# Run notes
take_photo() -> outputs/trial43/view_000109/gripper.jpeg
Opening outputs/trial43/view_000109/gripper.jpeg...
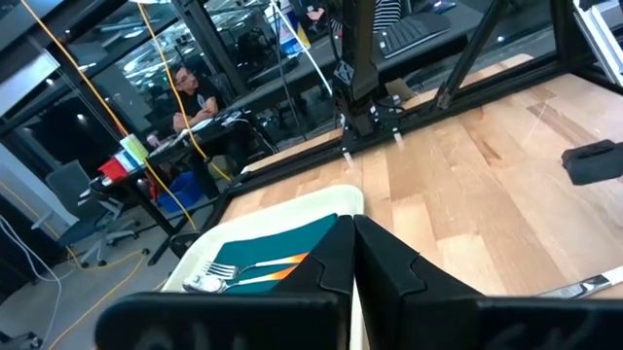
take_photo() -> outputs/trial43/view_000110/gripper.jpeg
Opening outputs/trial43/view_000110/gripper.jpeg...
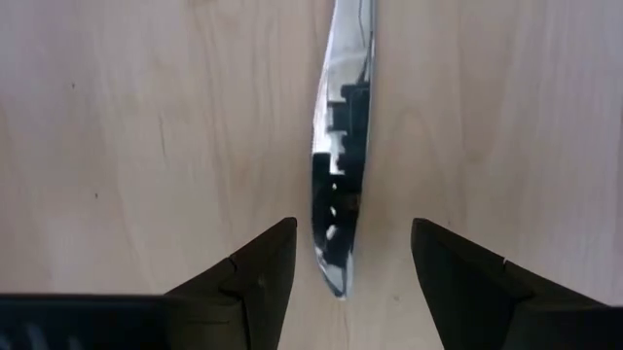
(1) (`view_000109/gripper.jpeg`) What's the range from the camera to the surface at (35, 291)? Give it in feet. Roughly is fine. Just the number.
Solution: 12
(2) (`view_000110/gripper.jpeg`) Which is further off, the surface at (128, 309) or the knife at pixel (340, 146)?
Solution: knife at pixel (340, 146)
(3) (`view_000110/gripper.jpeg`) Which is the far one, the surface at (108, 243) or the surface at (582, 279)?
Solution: surface at (108, 243)
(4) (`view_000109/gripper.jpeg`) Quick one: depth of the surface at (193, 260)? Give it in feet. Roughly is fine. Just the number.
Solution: 2
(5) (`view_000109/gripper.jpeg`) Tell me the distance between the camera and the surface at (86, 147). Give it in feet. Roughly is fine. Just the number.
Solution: 13
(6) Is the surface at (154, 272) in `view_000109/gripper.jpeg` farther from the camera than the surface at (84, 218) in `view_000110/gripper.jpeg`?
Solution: yes
